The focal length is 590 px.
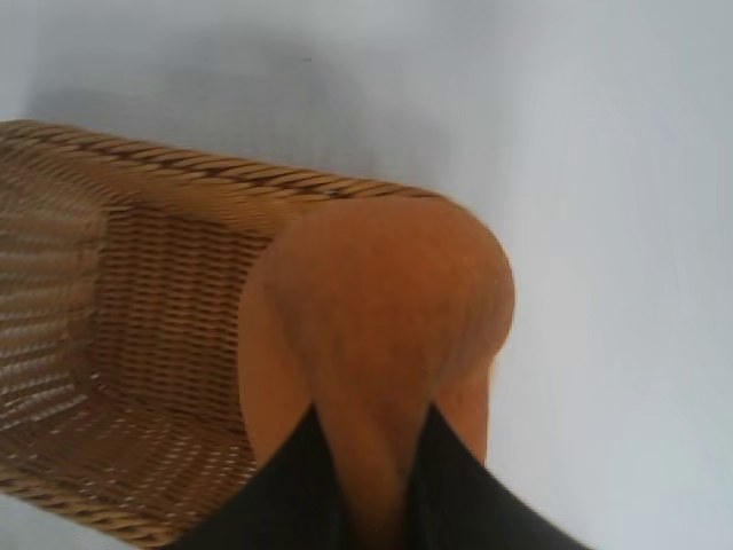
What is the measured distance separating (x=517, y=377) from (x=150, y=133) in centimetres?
27.0

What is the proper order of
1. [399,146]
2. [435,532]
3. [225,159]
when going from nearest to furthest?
[435,532], [225,159], [399,146]

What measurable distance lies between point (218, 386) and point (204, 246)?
8.5 centimetres

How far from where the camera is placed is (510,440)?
31.6 centimetres

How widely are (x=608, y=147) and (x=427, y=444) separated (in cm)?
27.0

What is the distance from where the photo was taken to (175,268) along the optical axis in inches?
14.21

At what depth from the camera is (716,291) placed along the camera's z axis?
0.982ft

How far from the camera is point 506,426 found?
317 mm

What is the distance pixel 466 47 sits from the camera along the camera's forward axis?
1.109 ft

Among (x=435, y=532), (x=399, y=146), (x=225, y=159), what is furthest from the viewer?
(x=399, y=146)

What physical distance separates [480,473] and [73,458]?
29.9 cm

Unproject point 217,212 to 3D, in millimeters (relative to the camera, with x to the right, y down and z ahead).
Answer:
(-85, -28, 328)

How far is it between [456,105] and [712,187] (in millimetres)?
140

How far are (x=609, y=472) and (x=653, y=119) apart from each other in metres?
0.185

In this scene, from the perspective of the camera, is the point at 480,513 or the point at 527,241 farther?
the point at 527,241

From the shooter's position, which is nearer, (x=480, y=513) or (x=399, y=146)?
(x=480, y=513)

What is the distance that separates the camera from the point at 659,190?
0.309m

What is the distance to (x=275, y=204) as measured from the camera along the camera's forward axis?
27.7 centimetres

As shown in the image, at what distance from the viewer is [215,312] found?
35.5 cm

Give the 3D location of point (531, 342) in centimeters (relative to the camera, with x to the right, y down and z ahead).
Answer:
(8.7, 4.3, 31.7)

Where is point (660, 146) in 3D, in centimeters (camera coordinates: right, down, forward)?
(15.2, -6.1, 31.1)

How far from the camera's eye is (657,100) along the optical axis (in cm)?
31.2

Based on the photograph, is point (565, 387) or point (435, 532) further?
point (565, 387)
